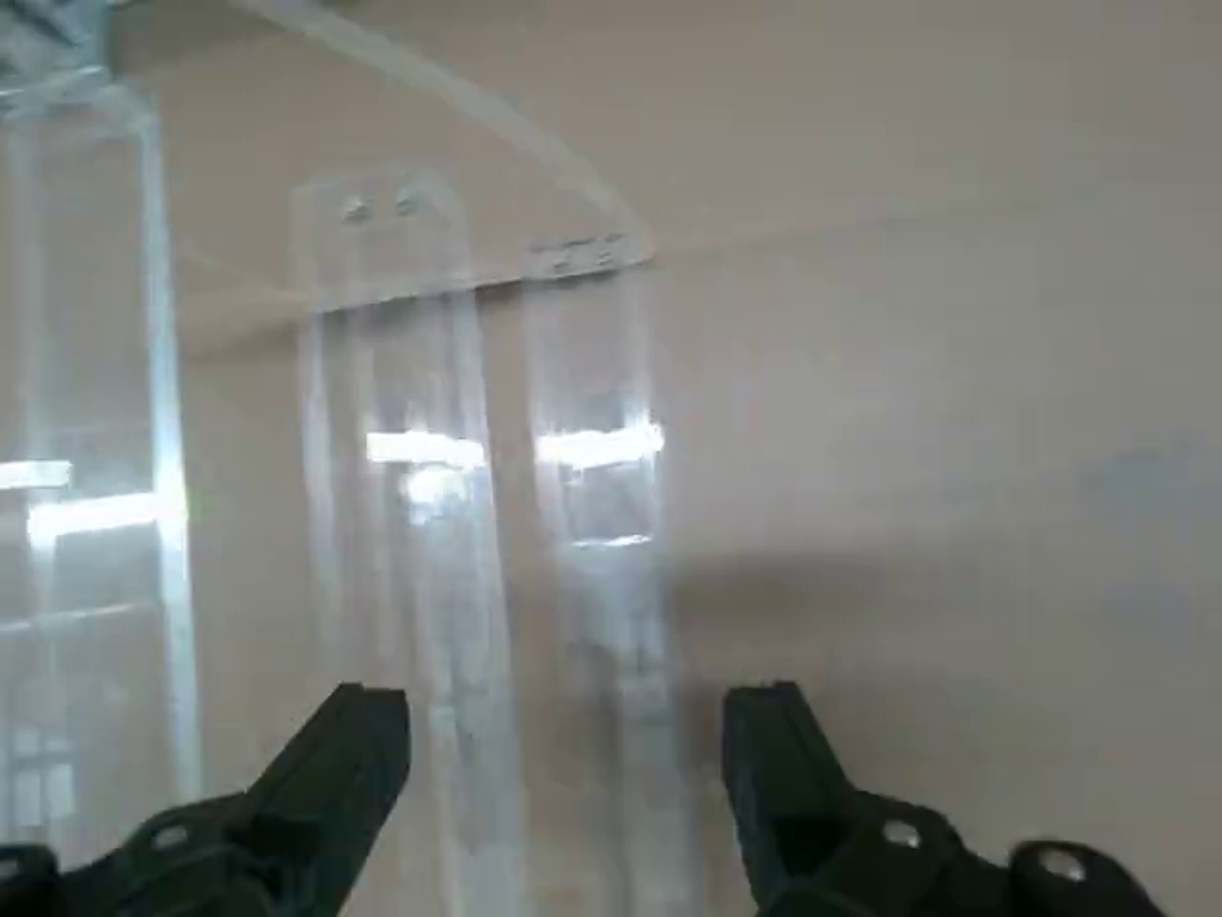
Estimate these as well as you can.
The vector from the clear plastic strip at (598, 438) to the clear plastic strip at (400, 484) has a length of 10 cm.
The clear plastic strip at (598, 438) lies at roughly 33 cm from the camera.
